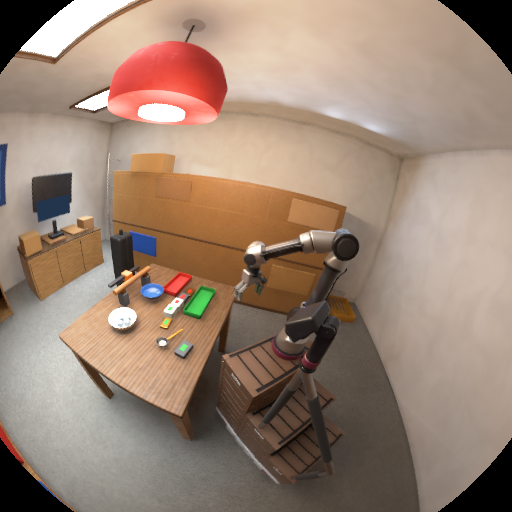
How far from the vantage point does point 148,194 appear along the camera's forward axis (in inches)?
86.43

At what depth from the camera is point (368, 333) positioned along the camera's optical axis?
2.345m

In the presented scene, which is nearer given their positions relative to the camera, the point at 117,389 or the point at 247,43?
the point at 247,43

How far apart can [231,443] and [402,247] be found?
9.509ft

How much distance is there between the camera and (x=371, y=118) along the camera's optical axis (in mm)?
1413

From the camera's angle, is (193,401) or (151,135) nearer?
(193,401)

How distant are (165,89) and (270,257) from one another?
855mm

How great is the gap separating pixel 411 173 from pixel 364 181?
0.786m

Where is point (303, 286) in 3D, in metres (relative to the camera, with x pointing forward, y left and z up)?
(2.315, -0.599, -0.384)

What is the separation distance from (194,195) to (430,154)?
3127 millimetres

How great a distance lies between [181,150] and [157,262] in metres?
1.855

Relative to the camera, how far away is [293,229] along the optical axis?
2.104m

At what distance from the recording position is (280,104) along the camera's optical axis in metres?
1.799

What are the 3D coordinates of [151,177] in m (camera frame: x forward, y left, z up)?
(2.105, 1.390, 1.044)

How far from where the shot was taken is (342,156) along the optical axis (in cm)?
233.5

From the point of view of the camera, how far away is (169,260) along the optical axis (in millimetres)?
2501

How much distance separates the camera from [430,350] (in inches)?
43.95

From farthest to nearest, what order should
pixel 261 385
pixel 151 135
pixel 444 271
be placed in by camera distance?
1. pixel 151 135
2. pixel 444 271
3. pixel 261 385

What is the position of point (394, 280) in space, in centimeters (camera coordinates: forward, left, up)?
(211.1, -191.0, -33.8)

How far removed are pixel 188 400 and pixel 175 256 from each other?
2.120 m

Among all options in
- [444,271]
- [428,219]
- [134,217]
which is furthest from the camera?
[134,217]

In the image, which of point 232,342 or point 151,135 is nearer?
point 232,342

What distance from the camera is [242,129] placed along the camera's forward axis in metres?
2.404
